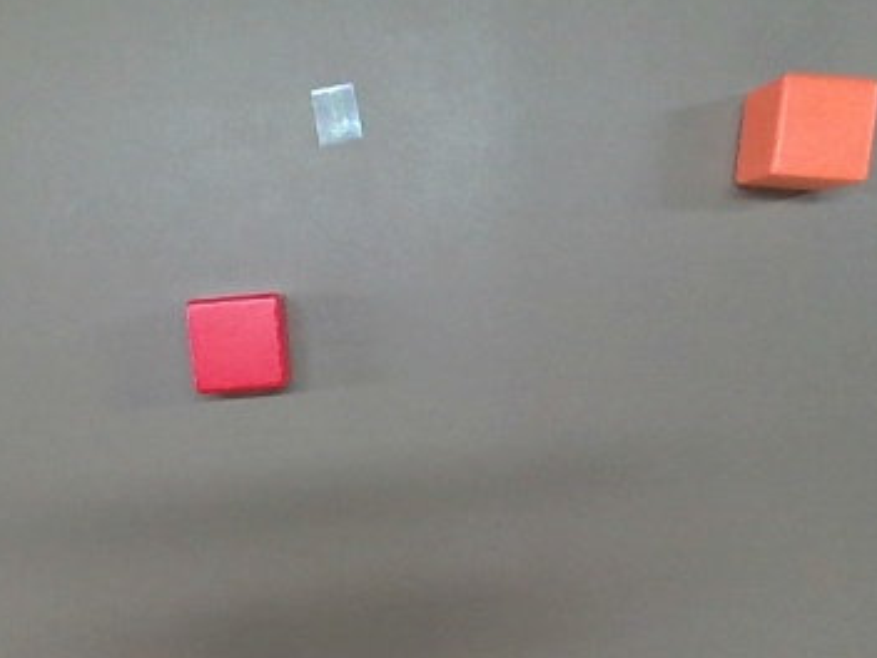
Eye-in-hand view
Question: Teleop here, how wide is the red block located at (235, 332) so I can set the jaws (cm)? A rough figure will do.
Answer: 5 centimetres or so.

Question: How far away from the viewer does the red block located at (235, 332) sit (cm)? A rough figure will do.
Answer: Close to 51 centimetres.

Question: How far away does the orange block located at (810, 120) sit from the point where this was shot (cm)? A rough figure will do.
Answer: Estimated at 48 centimetres.

